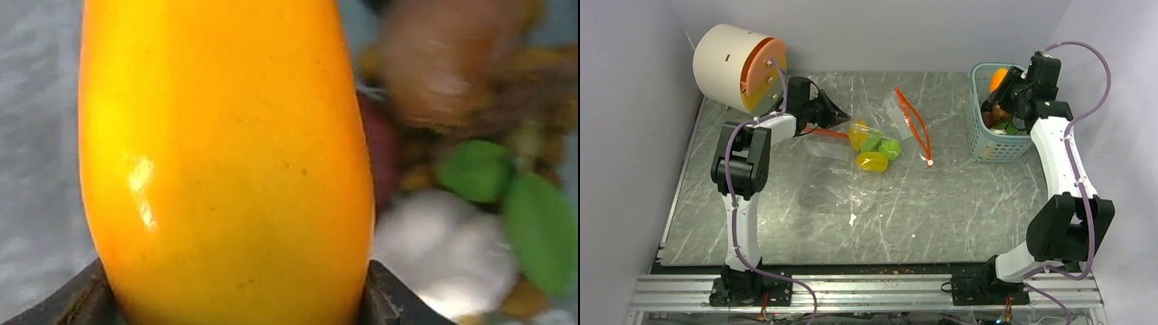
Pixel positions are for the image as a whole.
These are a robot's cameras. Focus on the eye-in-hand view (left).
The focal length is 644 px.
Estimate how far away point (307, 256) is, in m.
0.12
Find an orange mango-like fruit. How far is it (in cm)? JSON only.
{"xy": [220, 100], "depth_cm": 11.1}
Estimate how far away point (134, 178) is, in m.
0.11
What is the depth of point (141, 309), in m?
0.12
